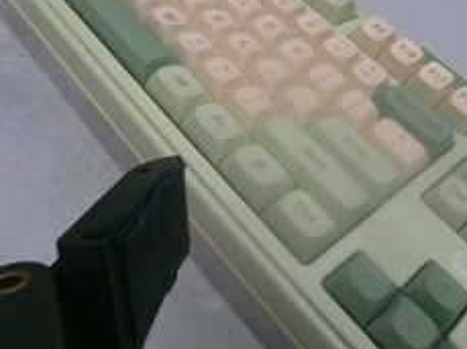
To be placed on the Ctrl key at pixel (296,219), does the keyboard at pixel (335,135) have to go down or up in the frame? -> Down
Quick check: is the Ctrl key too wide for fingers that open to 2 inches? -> No
